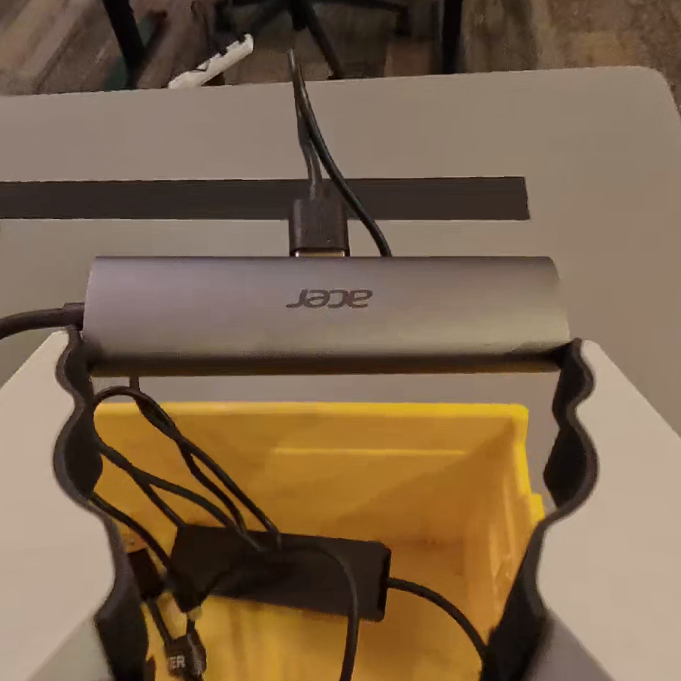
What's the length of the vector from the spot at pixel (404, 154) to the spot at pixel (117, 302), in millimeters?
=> roughly 396 millimeters
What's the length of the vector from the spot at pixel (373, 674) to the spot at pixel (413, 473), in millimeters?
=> roughly 90 millimeters
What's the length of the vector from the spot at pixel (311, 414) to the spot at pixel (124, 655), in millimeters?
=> roughly 159 millimeters
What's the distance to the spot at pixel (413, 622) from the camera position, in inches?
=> roughly 10.4 inches
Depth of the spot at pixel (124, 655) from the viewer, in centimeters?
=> roughly 7.0 centimeters
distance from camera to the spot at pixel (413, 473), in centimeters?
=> roughly 25.0 centimeters
